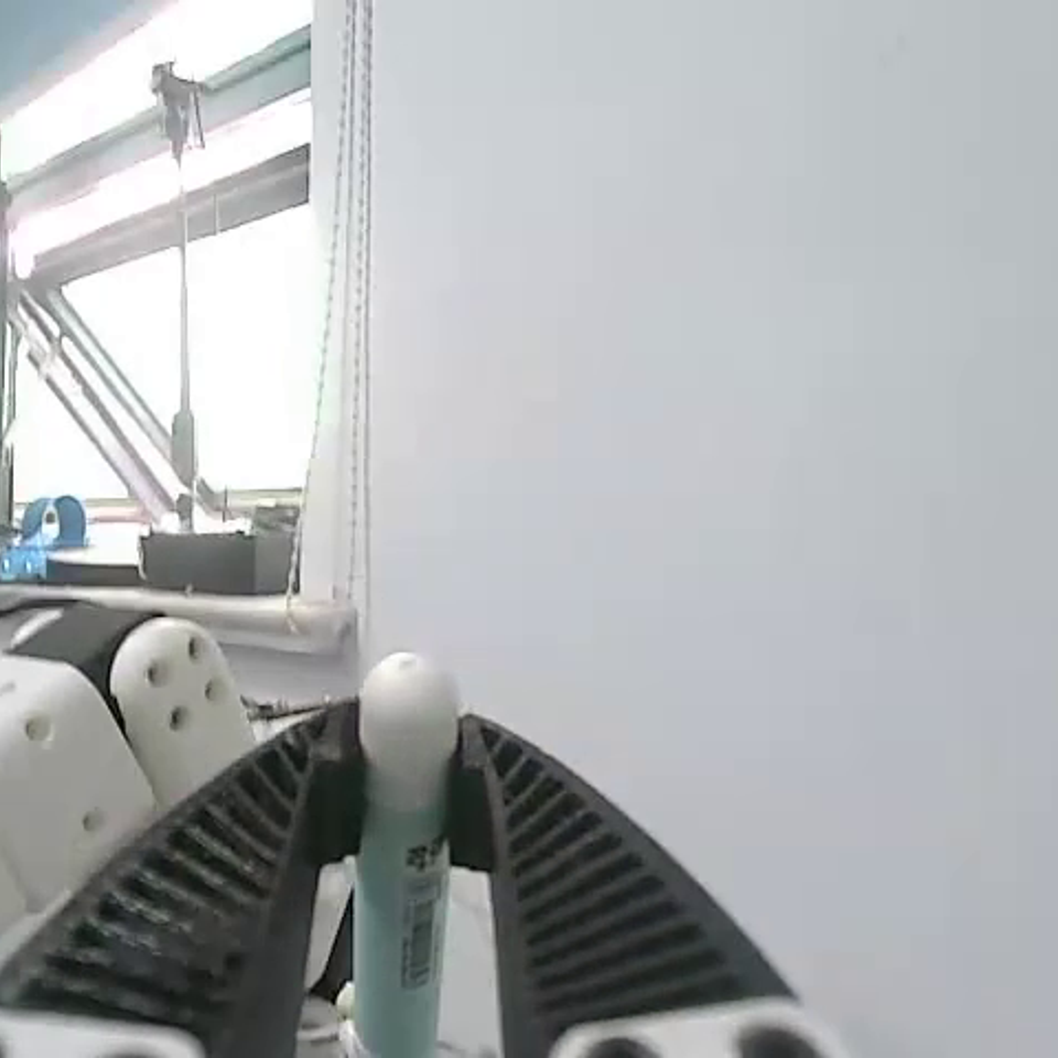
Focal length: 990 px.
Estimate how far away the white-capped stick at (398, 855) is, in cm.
13.2
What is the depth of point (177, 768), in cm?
20.3
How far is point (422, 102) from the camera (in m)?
0.656
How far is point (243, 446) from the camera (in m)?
0.920
